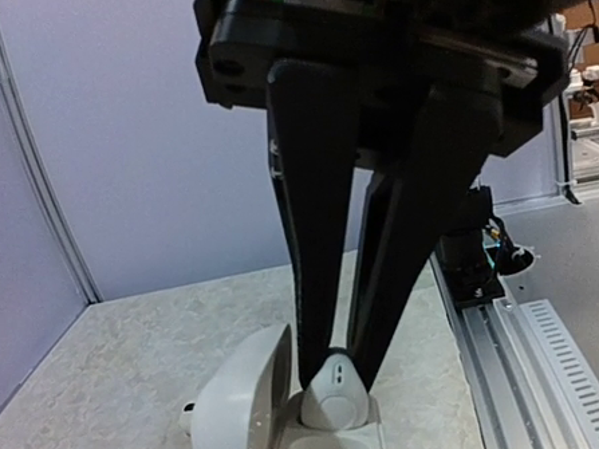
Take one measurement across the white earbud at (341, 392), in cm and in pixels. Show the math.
Actual span: about 1.4 cm
Endpoints: (308, 388), (367, 396)
Span in the image = sqrt((367 - 308)^2 + (396 - 388)^2) = 60 px
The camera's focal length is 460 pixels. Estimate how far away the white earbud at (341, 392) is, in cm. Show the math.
Distance from the camera = focal length * actual span / span in the image = 460 * 1.4 / 60 = 10.7 cm
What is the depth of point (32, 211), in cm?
82.0
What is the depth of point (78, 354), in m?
0.708
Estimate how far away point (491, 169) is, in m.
0.793
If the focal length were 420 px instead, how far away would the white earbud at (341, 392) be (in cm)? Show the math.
Distance from the camera = focal length * actual span / span in the image = 420 * 1.4 / 60 = 9.8 cm
